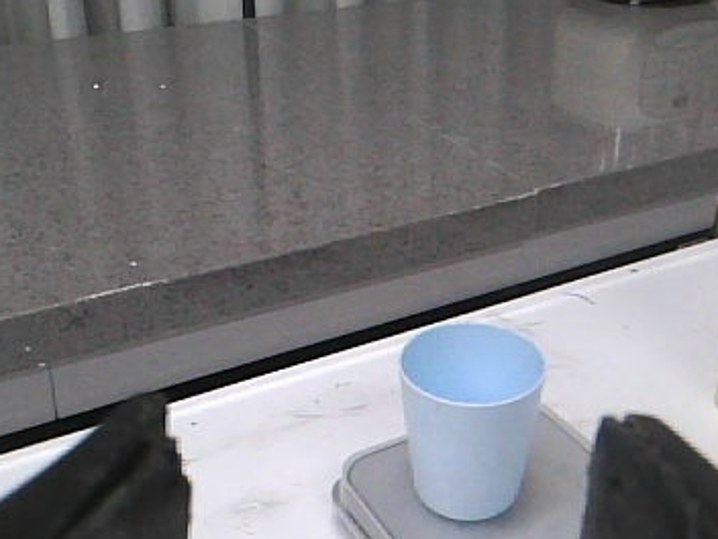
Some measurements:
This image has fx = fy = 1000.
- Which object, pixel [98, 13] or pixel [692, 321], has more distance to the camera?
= pixel [98, 13]
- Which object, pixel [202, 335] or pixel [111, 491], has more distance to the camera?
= pixel [202, 335]
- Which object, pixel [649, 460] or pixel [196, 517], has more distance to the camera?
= pixel [196, 517]
